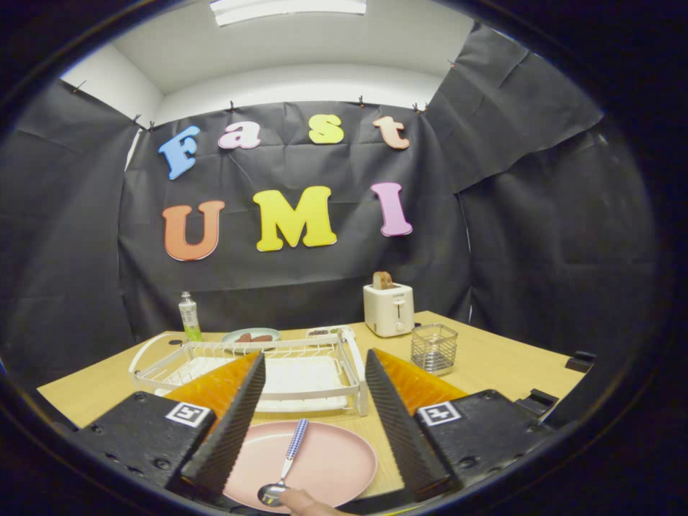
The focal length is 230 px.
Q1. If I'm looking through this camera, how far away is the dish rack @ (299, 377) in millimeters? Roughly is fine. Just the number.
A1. 409

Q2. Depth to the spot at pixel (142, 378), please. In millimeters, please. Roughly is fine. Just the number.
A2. 216

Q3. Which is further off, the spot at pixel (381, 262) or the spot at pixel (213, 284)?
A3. spot at pixel (381, 262)

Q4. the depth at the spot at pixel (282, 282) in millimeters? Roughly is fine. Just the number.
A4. 952

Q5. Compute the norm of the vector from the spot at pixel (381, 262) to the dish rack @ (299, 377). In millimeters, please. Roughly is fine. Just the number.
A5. 733

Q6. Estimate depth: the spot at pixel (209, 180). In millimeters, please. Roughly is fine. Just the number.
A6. 919

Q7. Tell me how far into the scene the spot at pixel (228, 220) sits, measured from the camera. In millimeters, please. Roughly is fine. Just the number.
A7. 929

